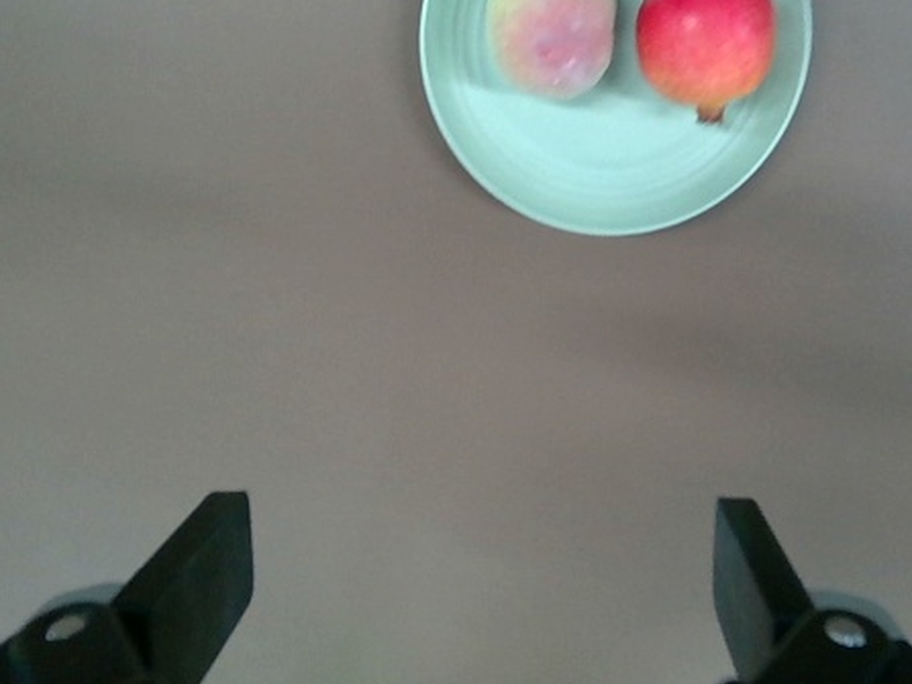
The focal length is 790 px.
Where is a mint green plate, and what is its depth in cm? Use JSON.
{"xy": [615, 162], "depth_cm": 49.7}
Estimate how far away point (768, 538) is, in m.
0.131
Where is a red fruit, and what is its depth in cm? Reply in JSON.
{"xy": [706, 21], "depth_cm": 40.6}
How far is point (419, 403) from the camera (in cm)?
55.1
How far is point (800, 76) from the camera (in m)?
0.461
